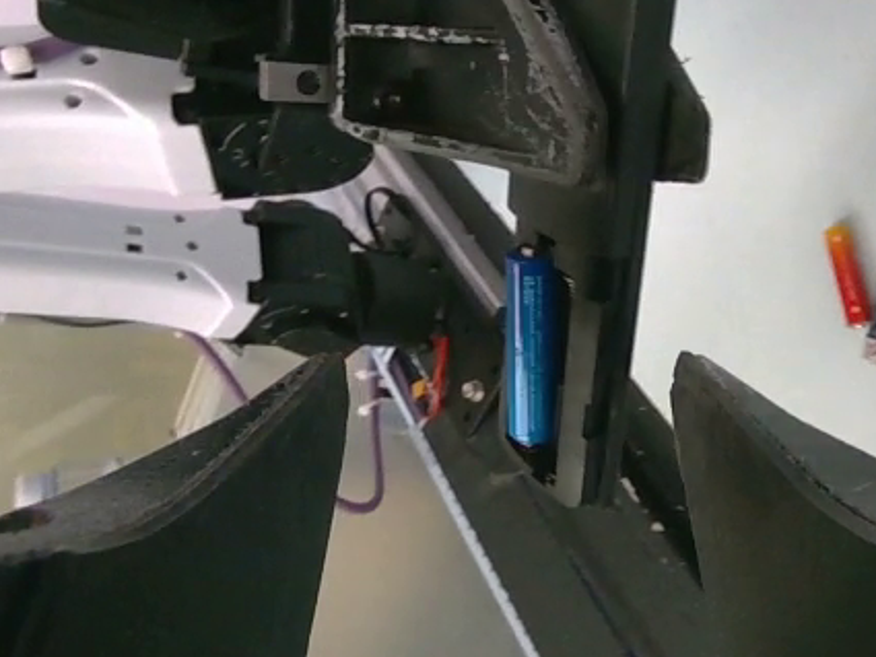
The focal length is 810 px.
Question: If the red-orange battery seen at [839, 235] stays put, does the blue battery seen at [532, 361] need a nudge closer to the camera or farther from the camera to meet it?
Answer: farther

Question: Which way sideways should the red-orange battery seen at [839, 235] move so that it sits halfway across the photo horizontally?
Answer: left

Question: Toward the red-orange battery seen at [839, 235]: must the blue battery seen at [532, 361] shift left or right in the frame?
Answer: right

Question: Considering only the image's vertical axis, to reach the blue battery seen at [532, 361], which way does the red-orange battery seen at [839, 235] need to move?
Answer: down

